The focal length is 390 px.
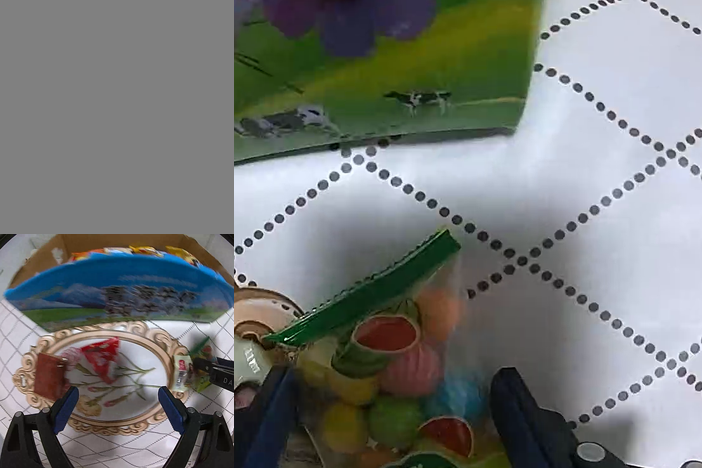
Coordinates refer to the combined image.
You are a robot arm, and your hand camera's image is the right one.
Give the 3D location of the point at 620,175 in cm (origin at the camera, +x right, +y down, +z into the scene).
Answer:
(4.8, -1.9, 11.6)

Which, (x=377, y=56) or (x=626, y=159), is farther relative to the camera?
(x=626, y=159)

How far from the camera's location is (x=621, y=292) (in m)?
0.112

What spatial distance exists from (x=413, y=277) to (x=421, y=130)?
44 mm

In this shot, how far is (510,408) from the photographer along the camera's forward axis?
8.8 cm

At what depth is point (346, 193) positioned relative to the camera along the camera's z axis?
0.390 feet

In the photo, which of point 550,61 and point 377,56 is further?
point 550,61

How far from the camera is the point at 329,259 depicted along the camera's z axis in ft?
0.384

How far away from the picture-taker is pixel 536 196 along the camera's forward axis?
0.384 ft

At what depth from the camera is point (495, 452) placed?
9.5 cm

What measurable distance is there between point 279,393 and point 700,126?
0.153m

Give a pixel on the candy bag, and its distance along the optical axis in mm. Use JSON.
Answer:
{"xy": [403, 402], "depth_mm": 89}

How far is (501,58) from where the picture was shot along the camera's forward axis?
0.270 ft

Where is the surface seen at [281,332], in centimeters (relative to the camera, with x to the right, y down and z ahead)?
(-5.8, 3.1, 11.0)

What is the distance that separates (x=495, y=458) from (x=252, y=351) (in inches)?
3.25

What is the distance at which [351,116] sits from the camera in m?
0.102

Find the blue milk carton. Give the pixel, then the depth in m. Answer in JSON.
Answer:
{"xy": [244, 3], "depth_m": 0.054}

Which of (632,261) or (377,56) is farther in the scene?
(632,261)

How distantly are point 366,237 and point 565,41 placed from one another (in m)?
0.095
